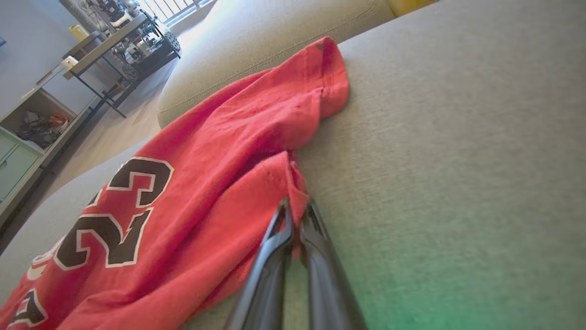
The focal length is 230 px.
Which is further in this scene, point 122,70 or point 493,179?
point 122,70

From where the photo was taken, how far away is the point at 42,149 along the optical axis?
176.2 centimetres

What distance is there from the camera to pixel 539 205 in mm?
88

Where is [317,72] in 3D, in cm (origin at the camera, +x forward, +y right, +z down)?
(18.5, 2.0, -9.1)

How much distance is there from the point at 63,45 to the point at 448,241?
3.770 meters

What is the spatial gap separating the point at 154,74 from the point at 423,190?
290.3 centimetres

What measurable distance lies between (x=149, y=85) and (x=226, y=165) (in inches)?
101.32

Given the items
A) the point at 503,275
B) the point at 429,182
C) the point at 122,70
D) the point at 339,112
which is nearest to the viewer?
the point at 503,275

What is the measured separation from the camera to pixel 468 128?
119mm

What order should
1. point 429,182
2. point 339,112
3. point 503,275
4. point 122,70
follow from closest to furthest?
1. point 503,275
2. point 429,182
3. point 339,112
4. point 122,70

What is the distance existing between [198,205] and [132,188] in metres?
0.080

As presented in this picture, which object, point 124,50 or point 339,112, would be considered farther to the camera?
point 124,50

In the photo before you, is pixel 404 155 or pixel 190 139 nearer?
pixel 404 155

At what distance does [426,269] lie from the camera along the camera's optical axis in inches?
3.62

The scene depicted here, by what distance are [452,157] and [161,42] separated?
3.138 metres

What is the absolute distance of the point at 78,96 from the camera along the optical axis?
204.6cm

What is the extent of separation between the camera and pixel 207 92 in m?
0.481

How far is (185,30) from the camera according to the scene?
10.505 ft

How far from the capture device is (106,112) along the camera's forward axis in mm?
2276

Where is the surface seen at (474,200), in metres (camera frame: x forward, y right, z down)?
(0.099, 0.081, 0.007)

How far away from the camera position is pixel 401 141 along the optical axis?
0.430 feet

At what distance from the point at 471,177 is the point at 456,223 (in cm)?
2.6

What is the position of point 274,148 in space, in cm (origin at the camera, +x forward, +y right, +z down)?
(14.4, -1.2, -2.2)
